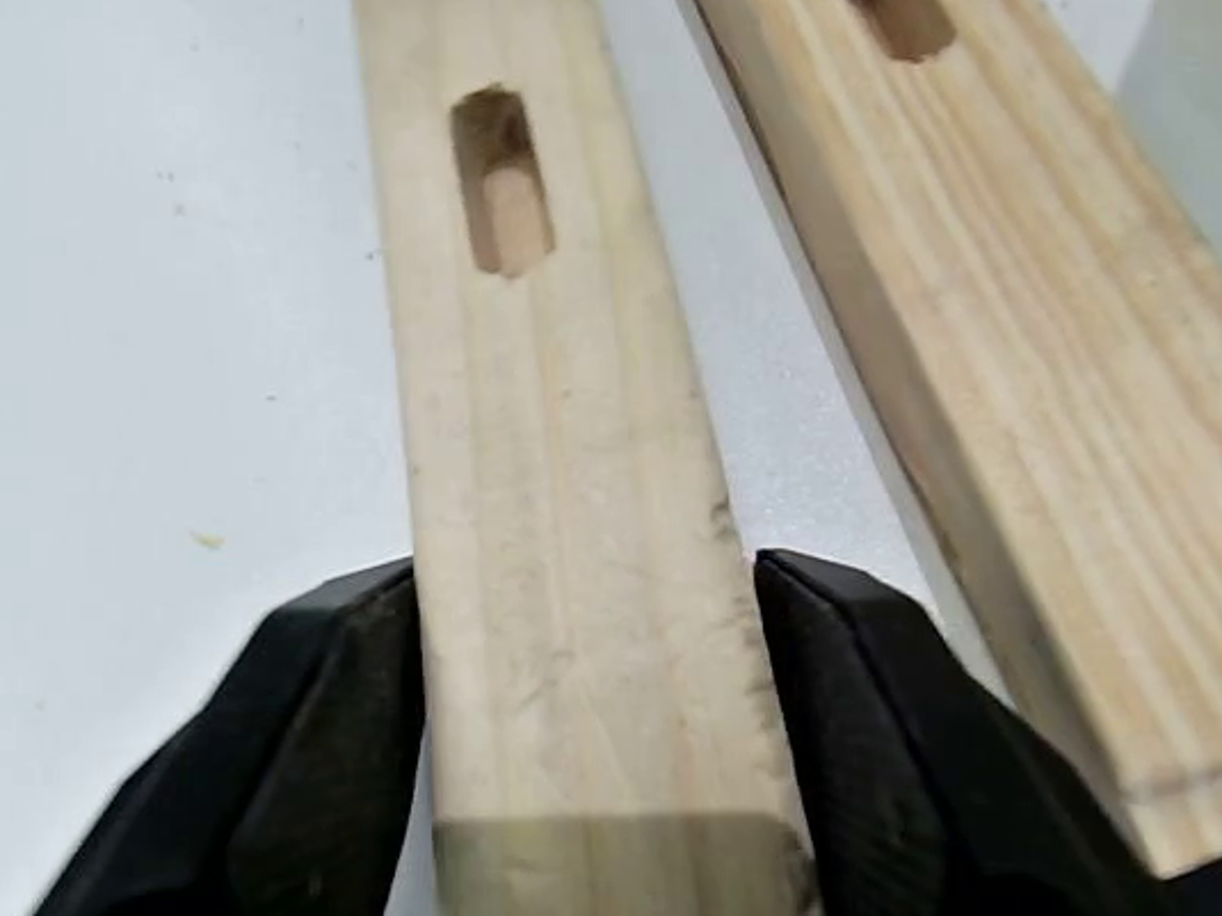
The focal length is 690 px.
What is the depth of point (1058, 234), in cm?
9.3
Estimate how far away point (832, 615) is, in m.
0.07
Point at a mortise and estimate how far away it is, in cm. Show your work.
Position in the image: (505, 209)
Endpoints: (461, 190), (539, 174)
Size in pixels = sqrt((539 - 461)^2 + (190 - 174)^2) = 80 px
True size ≈ 1.2 cm
Distance = focal length * true size / size in pixels = 690 * 1.2 / 80 = 10.3 cm
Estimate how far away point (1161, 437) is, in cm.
8.5
